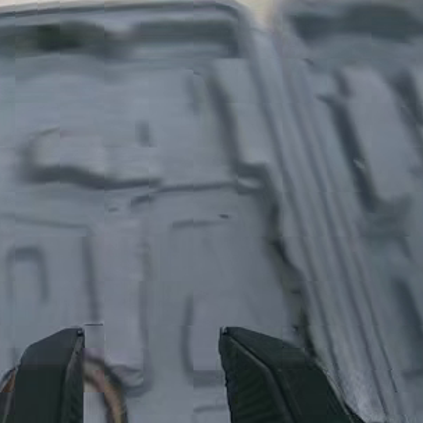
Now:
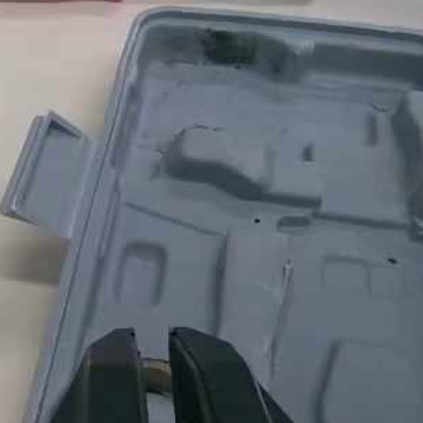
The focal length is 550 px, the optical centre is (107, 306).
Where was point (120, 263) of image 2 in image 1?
[7, 272]
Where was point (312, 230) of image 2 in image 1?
[158, 203]
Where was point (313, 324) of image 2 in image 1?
[171, 289]
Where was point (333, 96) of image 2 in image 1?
[155, 70]
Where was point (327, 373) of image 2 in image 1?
[187, 327]
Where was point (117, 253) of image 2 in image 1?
[3, 265]
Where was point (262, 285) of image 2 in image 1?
[126, 267]
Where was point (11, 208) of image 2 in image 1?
out of view
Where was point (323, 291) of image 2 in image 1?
[174, 258]
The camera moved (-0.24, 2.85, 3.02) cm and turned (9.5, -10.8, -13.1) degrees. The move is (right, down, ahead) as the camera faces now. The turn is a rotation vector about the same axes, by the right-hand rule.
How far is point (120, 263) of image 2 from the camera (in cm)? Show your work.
In image 1: (7, 272)
Lens distortion: small
With the camera's turn undone = (7, 272) rotated by (-9.5, 10.8, 13.1) degrees = (111, 353)
Shift in y = 353 - 263 = 90 px
Pixels from centre = 353 - 306 = 47 px
Depth = (focal length × move down - pixels from centre × move ahead) / shift = (550 × 2.85 - 47 × 3.02) / 90 = (1567.5 - 141.94) / 90 = 1425.56 / 90 = 15.8 cm
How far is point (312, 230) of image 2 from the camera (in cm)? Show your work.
In image 1: (158, 203)
Lens distortion: small
With the camera's turn undone = (158, 203) rotated by (-9.5, 10.8, 13.1) degrees = (276, 319)
Shift in y = 319 - 230 = 89 px
Pixels from centre = 319 - 306 = 13 px
Depth = (focal length × move down - pixels from centre × move ahead) / shift = (550 × 2.85 - 13 × 3.02) / 89 = (1567.5 - 39.26) / 89 = 1528.24 / 89 = 17.2 cm
